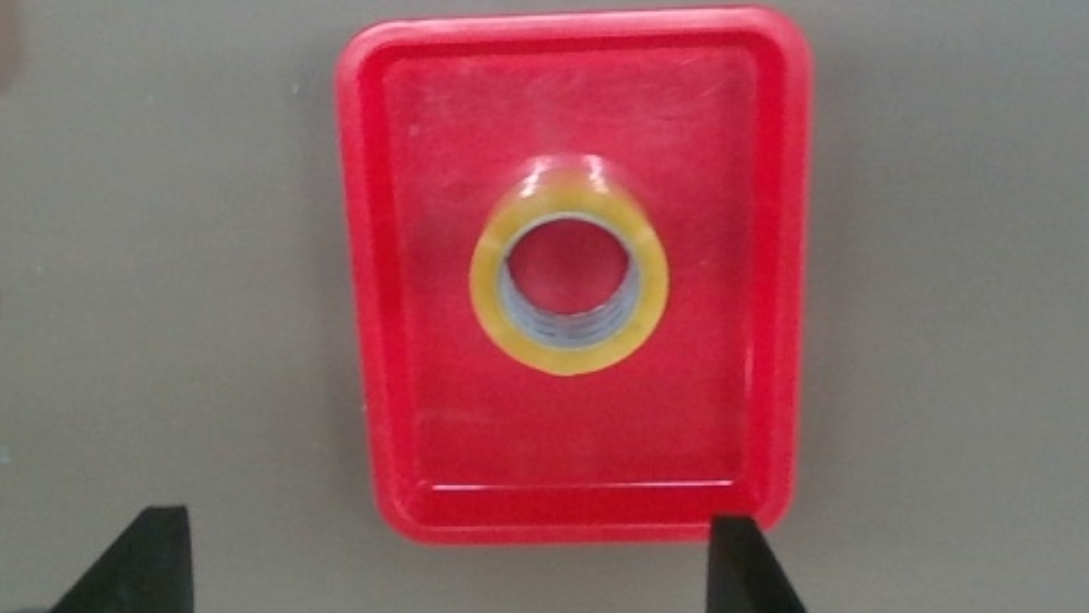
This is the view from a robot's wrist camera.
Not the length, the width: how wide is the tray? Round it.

About 27 centimeters

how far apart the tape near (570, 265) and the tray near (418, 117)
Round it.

About 13 centimeters

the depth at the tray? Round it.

About 53 centimeters

